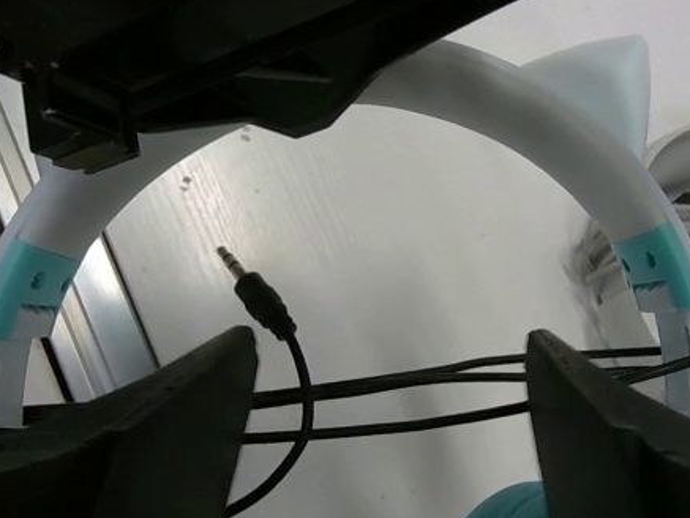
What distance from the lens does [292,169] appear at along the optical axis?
0.340m

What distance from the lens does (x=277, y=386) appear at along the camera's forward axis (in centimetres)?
31.2

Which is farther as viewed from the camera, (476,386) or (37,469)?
(476,386)

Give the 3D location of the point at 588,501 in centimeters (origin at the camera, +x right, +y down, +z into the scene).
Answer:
(4.0, 4.0, 9.9)

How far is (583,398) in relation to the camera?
0.100 metres

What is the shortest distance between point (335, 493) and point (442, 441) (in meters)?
0.061

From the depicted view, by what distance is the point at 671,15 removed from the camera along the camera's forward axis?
42.4 cm

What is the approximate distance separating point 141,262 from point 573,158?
230 millimetres

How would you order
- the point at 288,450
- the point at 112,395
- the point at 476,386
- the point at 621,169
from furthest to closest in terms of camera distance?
the point at 476,386, the point at 288,450, the point at 621,169, the point at 112,395

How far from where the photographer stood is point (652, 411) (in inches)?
3.54

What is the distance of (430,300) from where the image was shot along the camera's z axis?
338mm

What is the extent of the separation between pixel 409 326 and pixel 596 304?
0.366ft

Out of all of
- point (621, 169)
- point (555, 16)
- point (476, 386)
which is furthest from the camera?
point (555, 16)

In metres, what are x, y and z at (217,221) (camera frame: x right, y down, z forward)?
(-0.065, -0.019, 0.326)

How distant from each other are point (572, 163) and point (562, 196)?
238mm

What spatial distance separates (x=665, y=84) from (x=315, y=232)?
0.271 metres

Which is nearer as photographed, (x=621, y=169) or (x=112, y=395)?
(x=112, y=395)

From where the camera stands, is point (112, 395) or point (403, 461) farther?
point (403, 461)

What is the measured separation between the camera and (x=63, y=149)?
0.080 meters

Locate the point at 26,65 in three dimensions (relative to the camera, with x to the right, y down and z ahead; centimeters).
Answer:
(-3.7, -2.2, 7.5)

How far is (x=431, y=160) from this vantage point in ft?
1.176

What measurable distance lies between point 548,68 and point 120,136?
0.119 meters

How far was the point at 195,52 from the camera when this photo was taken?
80 mm
